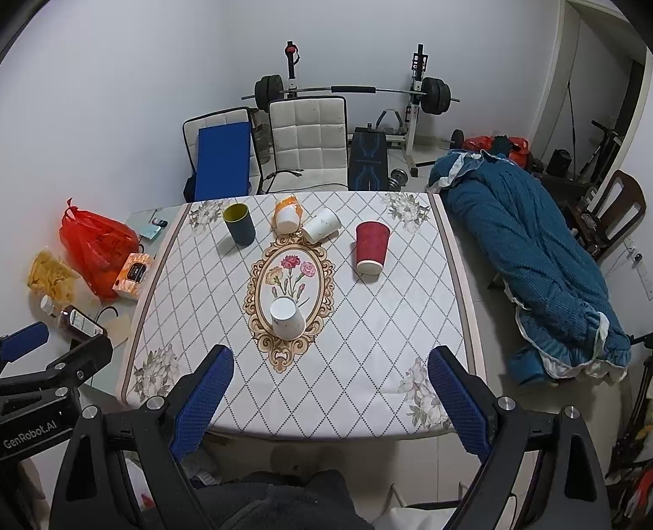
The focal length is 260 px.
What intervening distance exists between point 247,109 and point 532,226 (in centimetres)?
171.5

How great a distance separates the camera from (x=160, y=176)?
1054 mm

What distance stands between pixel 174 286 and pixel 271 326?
1.055 feet

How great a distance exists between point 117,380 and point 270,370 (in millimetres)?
448

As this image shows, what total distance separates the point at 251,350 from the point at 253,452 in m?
0.777

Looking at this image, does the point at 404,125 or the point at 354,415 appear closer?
the point at 354,415

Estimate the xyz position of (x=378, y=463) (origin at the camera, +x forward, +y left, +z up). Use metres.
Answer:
(0.892, -0.225, -0.864)

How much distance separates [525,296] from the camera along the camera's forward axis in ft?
3.140

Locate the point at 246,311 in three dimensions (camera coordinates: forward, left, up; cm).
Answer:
(59.4, 18.8, -10.9)

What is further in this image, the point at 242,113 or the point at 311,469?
the point at 242,113

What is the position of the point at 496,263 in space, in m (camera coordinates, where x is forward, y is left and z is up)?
(1.158, -0.880, 0.019)

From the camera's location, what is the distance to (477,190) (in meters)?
1.411

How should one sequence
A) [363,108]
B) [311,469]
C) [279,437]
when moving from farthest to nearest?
[363,108], [311,469], [279,437]

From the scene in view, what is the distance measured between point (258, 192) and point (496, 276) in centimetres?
145.0

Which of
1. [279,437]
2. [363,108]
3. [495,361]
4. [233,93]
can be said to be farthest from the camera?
[363,108]

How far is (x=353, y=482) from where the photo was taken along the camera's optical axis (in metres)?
0.842

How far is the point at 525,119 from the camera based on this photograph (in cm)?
183.5

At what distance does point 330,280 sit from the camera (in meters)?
0.634

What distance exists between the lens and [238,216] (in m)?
0.678

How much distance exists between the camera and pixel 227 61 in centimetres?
147.9

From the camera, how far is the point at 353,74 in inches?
70.55

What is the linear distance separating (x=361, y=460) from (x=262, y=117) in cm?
250.0
